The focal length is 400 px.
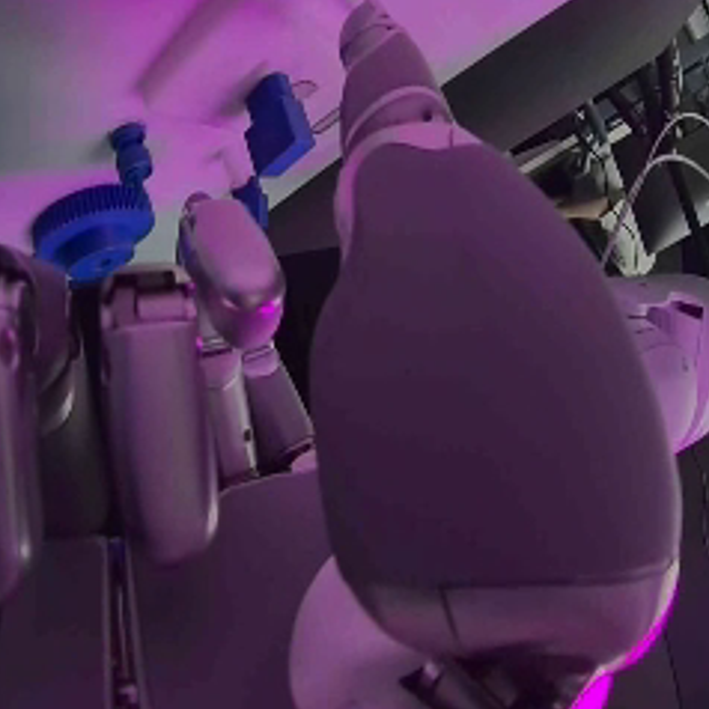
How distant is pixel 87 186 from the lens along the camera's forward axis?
14.3 centimetres

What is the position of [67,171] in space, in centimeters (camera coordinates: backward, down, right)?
(-12.5, -5.2, -11.3)

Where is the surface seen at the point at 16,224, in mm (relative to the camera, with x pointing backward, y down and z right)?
(-136, -38, -151)

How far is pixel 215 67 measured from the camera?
106 mm

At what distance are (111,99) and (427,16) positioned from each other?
0.393 feet

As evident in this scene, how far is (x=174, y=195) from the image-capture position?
0.193 m

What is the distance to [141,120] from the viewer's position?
12.3cm

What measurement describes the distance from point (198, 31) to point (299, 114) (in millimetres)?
43

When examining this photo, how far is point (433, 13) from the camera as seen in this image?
0.129 metres

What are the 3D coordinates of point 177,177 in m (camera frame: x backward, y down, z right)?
(-0.177, -0.067, -0.088)

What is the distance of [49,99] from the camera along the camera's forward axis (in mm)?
89

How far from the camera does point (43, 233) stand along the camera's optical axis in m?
0.143

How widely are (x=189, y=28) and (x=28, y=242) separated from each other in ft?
0.435

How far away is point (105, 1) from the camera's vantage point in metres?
0.071

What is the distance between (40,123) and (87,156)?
29 millimetres

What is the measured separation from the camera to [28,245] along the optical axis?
15.5 centimetres
